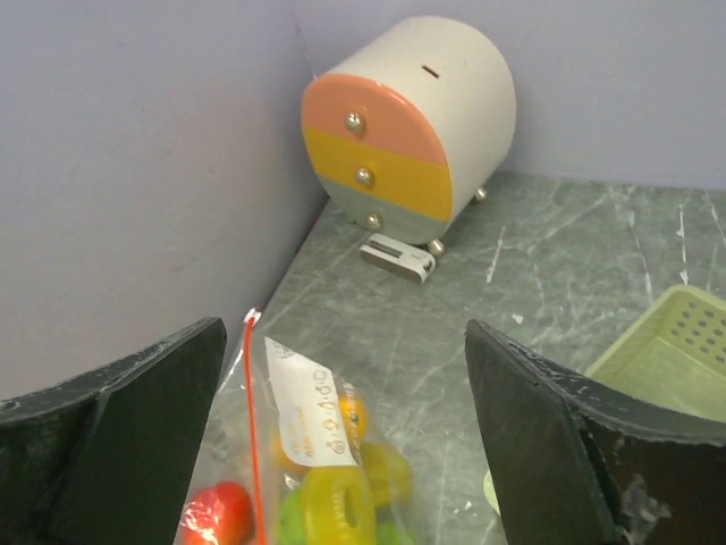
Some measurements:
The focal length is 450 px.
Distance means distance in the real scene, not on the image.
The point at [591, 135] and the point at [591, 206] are 10 cm apart.
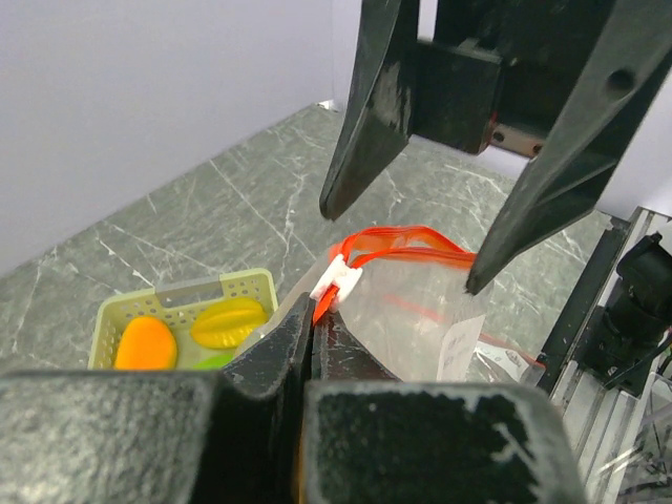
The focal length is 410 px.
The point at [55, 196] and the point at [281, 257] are 37 cm apart.
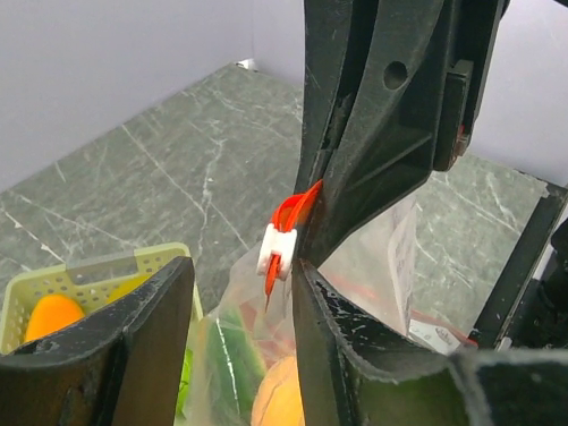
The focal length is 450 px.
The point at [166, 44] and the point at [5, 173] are 38 cm apart.
